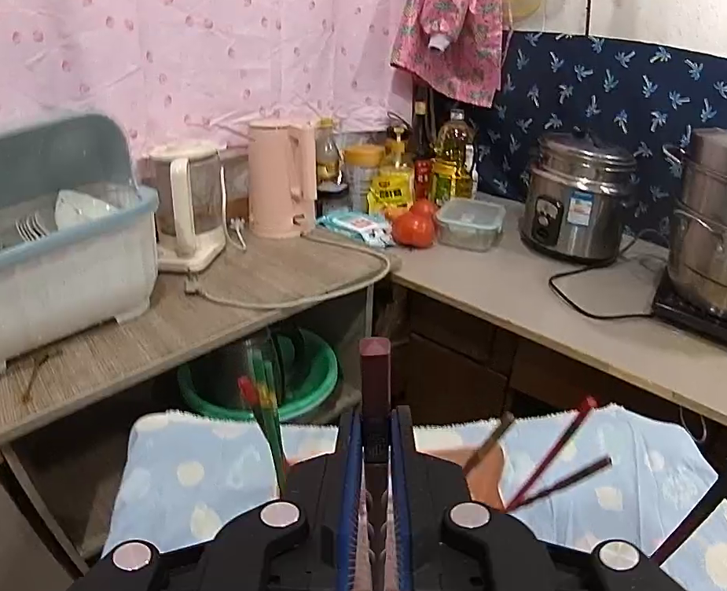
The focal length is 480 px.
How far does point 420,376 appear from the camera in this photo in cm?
118.2

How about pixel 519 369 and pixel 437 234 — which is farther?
pixel 437 234

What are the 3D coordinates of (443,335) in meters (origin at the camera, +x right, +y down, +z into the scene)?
(0.180, 0.089, 1.074)

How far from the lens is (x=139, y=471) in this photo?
0.499 metres

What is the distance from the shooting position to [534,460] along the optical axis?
0.527 metres

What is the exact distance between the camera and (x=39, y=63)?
0.637 m

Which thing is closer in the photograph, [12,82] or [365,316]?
[12,82]

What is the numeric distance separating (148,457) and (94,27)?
2.368ft

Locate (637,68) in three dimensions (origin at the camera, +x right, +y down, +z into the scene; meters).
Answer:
(0.675, -0.562, 0.962)

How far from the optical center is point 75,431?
90.6 centimetres

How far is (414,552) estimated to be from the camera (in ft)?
0.244

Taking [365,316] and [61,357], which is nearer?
[61,357]

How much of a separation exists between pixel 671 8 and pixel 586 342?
95.7 cm

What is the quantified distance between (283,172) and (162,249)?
0.289 metres

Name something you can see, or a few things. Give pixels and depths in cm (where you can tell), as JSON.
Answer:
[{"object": "dark red chopstick", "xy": [377, 381]}, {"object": "rice cooker", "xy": [578, 209], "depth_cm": 94.6}, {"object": "blue spotted tablecloth", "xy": [185, 491], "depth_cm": 48.0}, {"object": "dish rack", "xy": [37, 256], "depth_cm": 53.4}, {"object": "L-shaped counter", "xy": [285, 272], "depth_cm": 88.3}]

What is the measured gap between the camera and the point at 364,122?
1.297m

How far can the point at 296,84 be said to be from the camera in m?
1.085

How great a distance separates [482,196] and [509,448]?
1074 mm
